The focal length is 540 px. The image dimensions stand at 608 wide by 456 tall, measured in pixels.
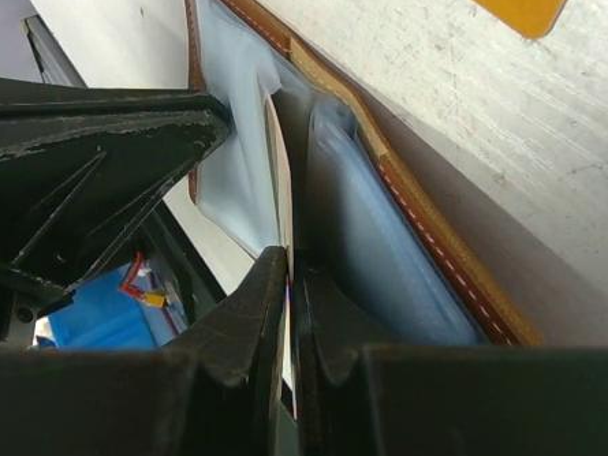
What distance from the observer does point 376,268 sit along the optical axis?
0.12 meters

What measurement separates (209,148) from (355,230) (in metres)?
0.07

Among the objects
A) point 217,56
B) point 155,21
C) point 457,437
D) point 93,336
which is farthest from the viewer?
point 93,336

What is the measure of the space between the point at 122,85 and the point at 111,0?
6.4 cm

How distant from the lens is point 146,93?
16.7 centimetres

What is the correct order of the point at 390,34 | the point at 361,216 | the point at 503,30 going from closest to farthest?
the point at 503,30 → the point at 390,34 → the point at 361,216

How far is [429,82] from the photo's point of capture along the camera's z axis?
95 millimetres

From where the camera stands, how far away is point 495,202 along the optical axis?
0.310 ft

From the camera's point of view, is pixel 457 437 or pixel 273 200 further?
pixel 273 200

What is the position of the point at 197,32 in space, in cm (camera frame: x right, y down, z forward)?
(-3.4, -6.3, 16.8)

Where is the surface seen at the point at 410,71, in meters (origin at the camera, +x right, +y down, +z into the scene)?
(0.020, -0.029, 0.098)

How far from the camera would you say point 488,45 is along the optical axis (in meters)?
0.08

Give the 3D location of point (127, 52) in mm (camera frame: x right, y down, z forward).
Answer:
(-90, -89, 267)

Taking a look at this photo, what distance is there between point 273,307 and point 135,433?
0.07 m

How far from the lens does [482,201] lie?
9.7 centimetres

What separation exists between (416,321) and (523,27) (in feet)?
0.19

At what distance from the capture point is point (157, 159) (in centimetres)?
17.1

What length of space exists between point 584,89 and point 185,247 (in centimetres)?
31.6

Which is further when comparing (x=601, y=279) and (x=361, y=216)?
(x=361, y=216)

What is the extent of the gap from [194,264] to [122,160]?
0.20 m

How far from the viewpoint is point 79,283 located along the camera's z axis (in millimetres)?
188

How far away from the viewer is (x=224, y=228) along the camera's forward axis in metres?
0.23

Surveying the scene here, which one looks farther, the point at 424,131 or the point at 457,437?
the point at 424,131
